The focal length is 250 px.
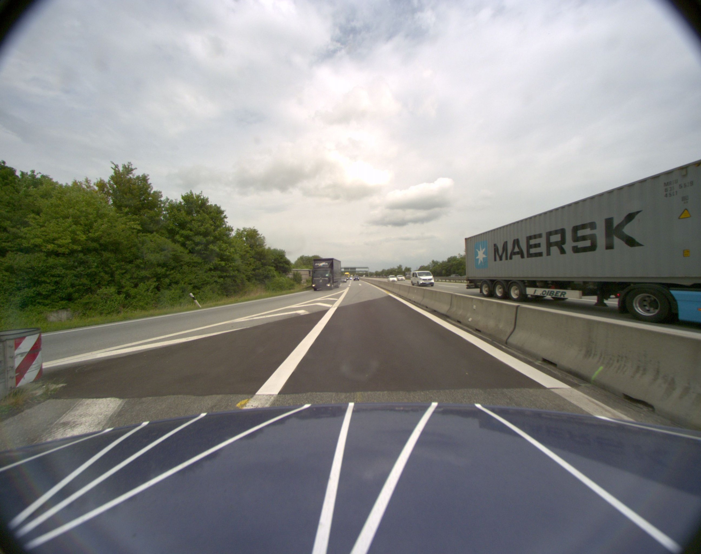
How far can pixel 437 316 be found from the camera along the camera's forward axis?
912cm

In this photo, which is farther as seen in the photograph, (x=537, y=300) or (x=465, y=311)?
(x=537, y=300)

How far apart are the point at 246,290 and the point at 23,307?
43.0ft

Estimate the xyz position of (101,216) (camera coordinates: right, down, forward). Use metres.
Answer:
(-14.79, -3.73, 14.50)

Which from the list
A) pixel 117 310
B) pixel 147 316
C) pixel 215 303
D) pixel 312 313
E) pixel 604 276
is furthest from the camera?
pixel 215 303

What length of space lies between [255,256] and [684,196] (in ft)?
102

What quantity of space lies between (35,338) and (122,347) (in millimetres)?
5505

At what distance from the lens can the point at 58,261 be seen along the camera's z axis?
41.3 feet

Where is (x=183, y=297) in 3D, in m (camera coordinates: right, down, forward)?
(-12.55, 1.30, 18.36)

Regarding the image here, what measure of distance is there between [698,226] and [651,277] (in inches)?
74.3

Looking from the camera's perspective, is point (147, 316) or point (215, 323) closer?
point (215, 323)

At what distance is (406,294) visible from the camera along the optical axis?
641 inches

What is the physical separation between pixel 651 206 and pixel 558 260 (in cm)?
294

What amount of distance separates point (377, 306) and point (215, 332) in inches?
290

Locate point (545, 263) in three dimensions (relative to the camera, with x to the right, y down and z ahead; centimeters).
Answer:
(806, -69, 1023)

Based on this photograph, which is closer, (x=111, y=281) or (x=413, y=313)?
(x=413, y=313)

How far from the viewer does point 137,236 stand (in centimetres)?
1693

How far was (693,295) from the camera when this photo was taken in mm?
5783

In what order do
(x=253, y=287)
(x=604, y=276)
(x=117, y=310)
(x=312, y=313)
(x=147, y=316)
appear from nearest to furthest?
(x=604, y=276) → (x=312, y=313) → (x=147, y=316) → (x=117, y=310) → (x=253, y=287)

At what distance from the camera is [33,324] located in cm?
1069

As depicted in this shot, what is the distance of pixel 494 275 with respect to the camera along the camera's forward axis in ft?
46.0

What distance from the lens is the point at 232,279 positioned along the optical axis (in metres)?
23.4

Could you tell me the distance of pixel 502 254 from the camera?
42.5ft
